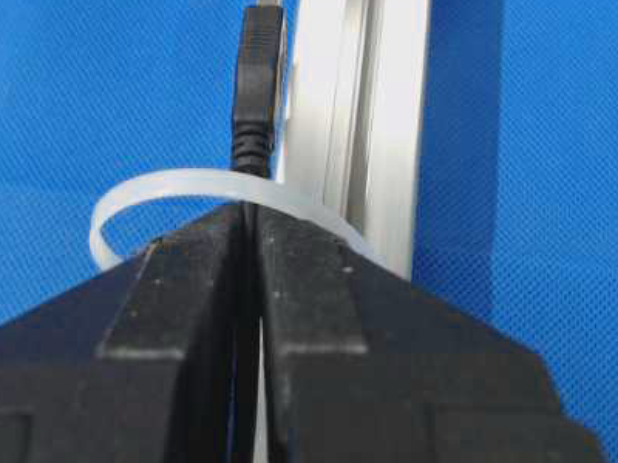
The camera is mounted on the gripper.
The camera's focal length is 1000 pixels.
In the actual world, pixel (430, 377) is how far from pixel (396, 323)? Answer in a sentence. The estimated distance from pixel (396, 323) to pixel (430, 377) is 1.4 cm.
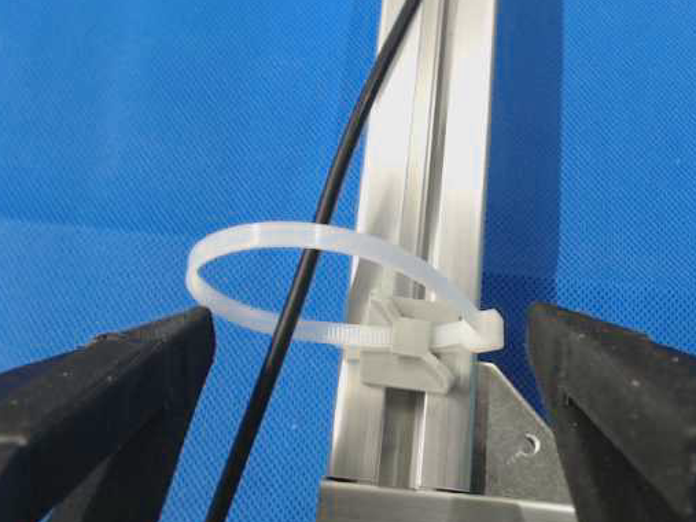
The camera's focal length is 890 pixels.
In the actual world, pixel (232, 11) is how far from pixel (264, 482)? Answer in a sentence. The estimated distance from pixel (264, 482) to pixel (232, 11) is 14.1 cm.
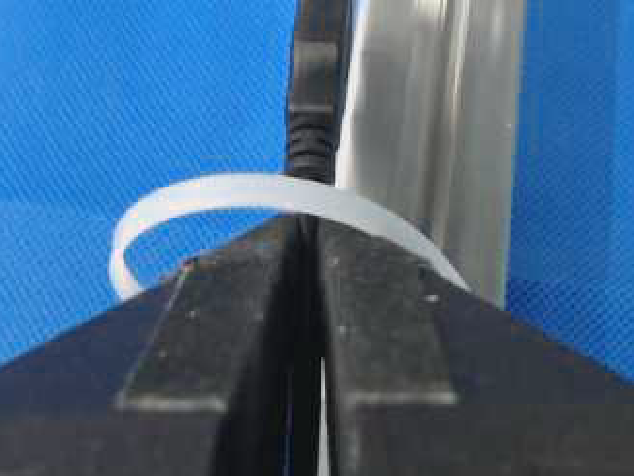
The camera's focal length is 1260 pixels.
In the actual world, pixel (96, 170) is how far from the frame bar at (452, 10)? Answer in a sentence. The estimated distance from the frame bar at (452, 10) to pixel (96, 170) is 7.3 cm.
